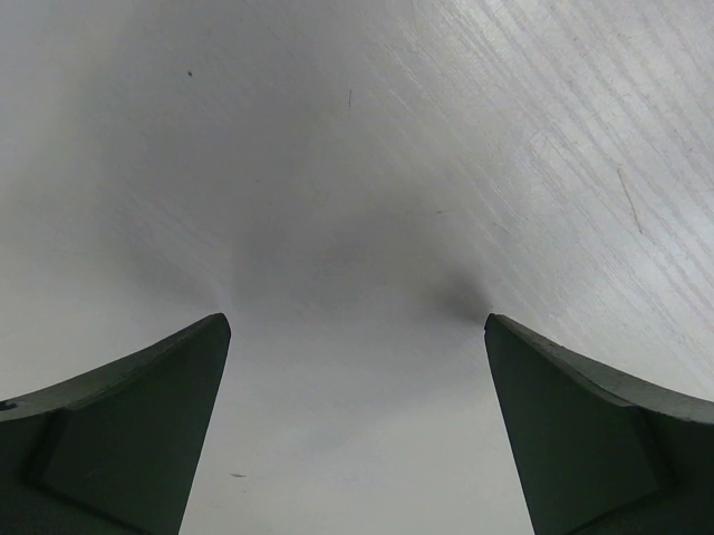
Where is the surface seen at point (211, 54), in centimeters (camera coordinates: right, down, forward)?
(-3.8, -5.7, 11.2)

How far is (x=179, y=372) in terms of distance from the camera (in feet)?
0.362

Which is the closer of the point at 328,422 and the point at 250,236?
the point at 250,236

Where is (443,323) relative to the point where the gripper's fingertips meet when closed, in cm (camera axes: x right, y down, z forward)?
(3.1, 0.0, 0.5)

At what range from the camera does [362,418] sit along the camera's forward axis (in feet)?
0.606

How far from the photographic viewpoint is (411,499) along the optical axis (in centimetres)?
21.5

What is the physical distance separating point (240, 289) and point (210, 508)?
149 mm

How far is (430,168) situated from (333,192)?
0.096ft

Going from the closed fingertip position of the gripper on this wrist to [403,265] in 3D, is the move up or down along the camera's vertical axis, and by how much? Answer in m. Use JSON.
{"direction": "up", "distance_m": 0.020}

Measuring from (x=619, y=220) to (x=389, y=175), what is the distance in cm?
7.0

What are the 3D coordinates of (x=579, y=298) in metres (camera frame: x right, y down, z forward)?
(0.074, 0.008, 0.146)

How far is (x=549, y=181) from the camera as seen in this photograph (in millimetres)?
125

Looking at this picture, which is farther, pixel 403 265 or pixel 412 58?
pixel 403 265

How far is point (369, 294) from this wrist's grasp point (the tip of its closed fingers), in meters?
0.012

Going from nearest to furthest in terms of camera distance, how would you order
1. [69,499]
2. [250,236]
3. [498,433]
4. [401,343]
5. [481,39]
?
[69,499] < [481,39] < [250,236] < [401,343] < [498,433]

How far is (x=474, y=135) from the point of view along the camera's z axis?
119mm

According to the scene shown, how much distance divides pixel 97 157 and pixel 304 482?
16.7cm

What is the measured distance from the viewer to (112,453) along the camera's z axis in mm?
82

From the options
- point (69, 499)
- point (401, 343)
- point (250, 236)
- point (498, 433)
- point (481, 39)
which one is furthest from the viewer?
point (498, 433)

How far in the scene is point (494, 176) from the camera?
12.5 centimetres

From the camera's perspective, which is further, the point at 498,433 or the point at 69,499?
the point at 498,433

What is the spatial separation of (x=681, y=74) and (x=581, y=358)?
0.076m

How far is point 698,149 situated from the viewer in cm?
11.8

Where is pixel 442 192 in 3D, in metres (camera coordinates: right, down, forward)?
(0.024, -0.024, 0.129)

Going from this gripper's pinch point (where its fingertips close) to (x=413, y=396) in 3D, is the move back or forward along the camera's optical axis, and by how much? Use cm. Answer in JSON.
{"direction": "forward", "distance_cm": 2.6}

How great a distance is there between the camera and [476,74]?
111 millimetres

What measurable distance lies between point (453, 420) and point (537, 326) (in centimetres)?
5.7
